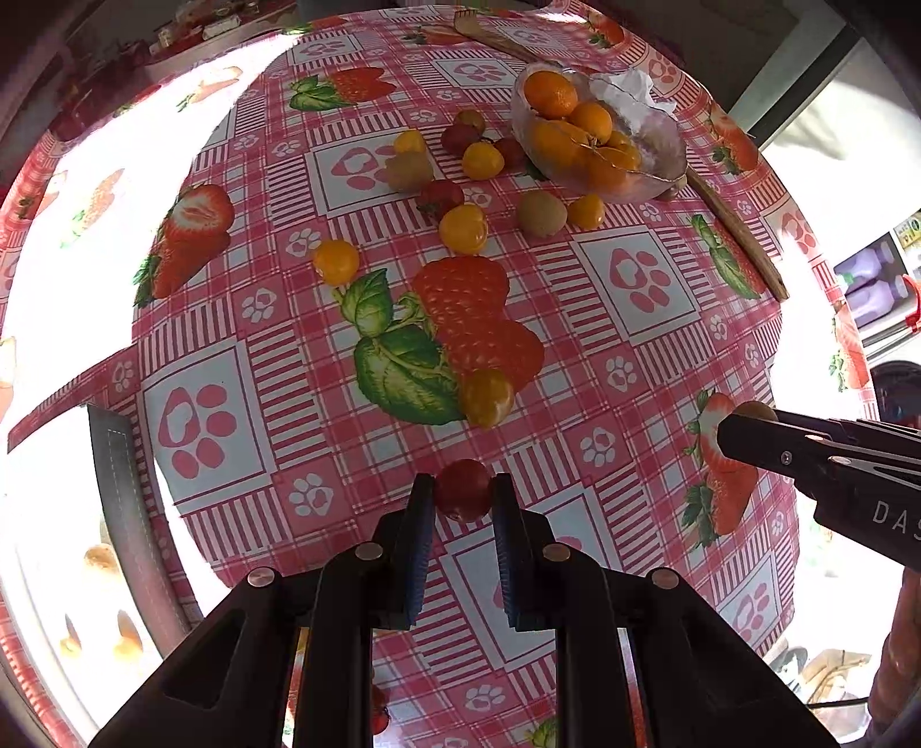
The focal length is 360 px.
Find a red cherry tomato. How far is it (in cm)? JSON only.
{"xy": [463, 489], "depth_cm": 11.7}
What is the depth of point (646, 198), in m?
0.17
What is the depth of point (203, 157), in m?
0.16
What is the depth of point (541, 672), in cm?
12.8
